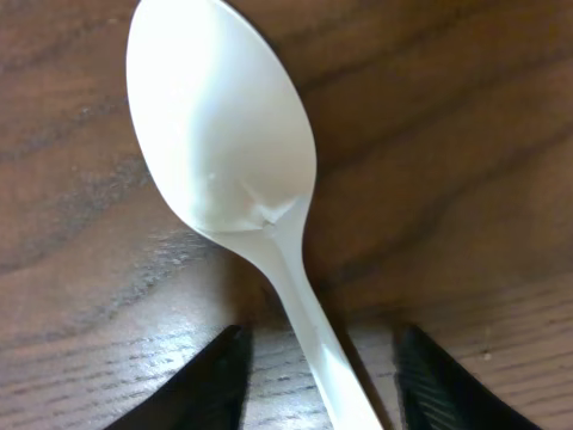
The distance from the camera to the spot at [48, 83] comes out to 0.094 m.
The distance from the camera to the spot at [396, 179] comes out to 0.093 m.
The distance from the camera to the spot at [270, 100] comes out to 0.087 m.
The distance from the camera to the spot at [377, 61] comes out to 0.089 m.
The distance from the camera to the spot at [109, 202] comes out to 0.097 m.
